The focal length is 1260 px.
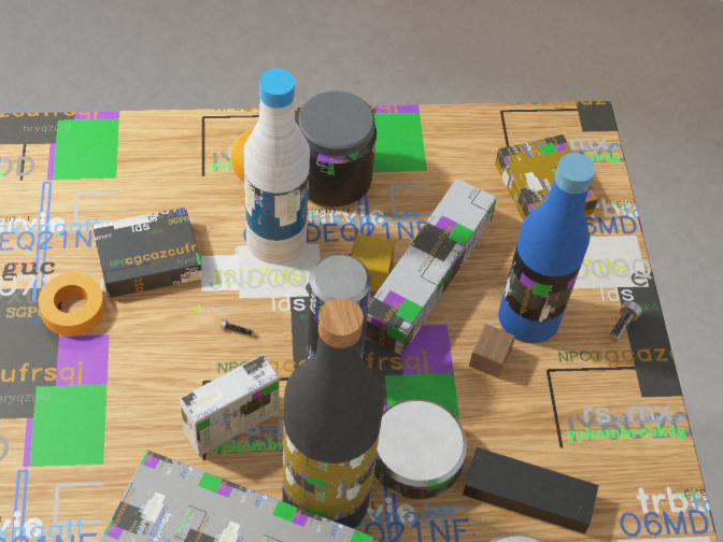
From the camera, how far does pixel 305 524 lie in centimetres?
102.3

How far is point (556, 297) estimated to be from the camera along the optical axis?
114.0cm

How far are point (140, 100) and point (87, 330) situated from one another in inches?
45.35

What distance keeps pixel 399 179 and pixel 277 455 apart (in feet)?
1.11

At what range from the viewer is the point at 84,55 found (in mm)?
2318

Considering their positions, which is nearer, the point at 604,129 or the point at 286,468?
the point at 286,468

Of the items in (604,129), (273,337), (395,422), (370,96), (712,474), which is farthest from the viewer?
(370,96)

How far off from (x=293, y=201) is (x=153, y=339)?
0.613 feet

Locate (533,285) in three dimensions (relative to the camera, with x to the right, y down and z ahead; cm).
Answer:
(15.3, 1.3, 112.8)

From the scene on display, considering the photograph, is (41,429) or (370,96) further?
(370,96)

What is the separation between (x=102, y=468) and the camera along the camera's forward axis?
110.5 centimetres

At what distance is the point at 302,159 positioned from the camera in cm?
112.9

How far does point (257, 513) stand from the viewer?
1.02m

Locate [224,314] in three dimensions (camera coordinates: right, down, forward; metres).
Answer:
(-0.132, 0.042, 1.202)

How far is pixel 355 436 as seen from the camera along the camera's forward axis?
3.049 feet

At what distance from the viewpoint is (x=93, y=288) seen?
1.19 metres

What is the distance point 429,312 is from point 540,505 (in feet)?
0.73

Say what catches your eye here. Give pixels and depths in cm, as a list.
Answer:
- can (420, 450): 109.6 cm
- cube (374, 257): 120.3 cm
- box (230, 404): 107.6 cm
- block (492, 351): 116.4 cm
